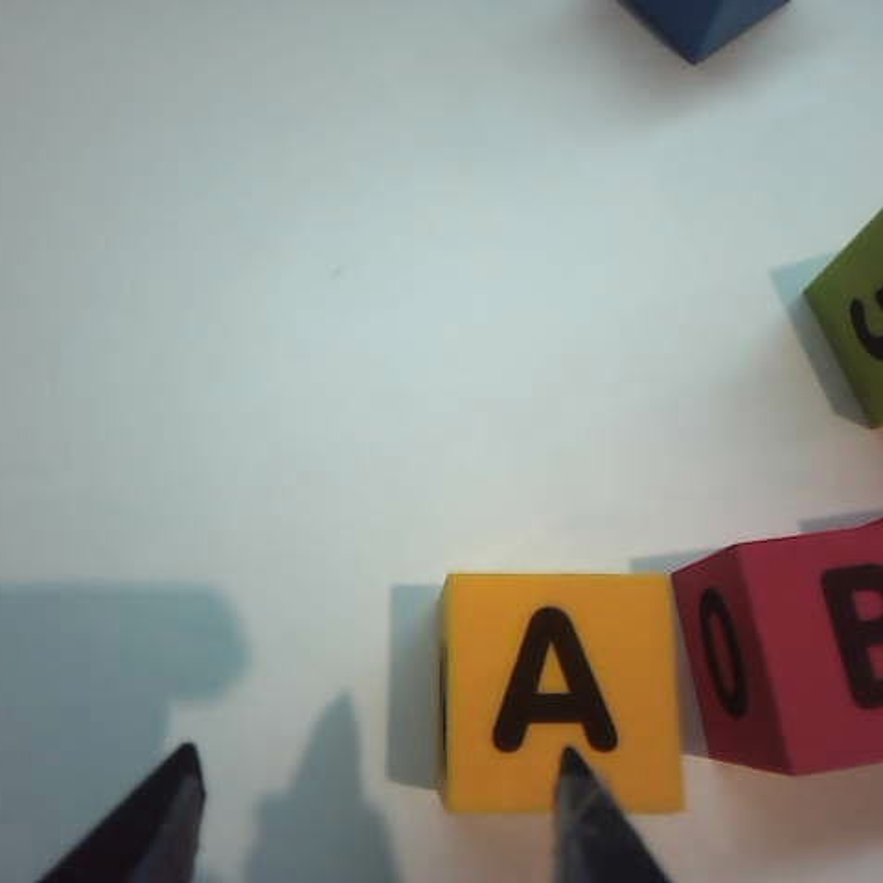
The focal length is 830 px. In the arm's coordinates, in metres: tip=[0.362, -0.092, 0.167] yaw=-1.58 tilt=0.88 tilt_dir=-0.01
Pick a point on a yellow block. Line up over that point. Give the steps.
Yellow block: pixel (519, 635)
Spot straight below the gripper: (414, 772)
Error right in the picture ~ 0.023 m
Error up in the picture ~ 0.029 m
Picture right, in the arm's axes = (cos(yaw), sin(yaw)) = (cos(-1.58), sin(-1.58)) = (-0.009, -1.000)
Picture up, in the arm's axes = (-sin(yaw), cos(yaw)) = (1.000, -0.009)
Move = error right * picture right + error up * picture up = 0.023 * (-0.009, -1.000) + 0.029 * (1.000, -0.009) = (0.029, -0.023) m
Goal = tip + move = (0.362, -0.092) + (0.029, -0.023) = (0.391, -0.115) m
Distance to move = sqrt(0.029**2 + (-0.023)**2) = 0.037 m
Lined up before the move (within 0.02 m)? 0.037 >= 0.02, so no
